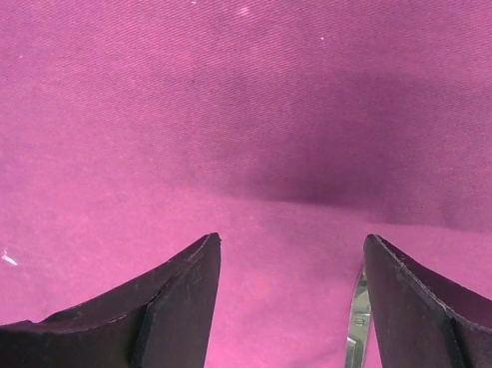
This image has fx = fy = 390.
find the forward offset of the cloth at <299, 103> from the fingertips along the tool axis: 3.2cm.
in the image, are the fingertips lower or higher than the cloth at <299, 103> Lower.
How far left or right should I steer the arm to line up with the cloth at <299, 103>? 0.3cm to the right.
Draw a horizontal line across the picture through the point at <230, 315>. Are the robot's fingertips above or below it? Above.
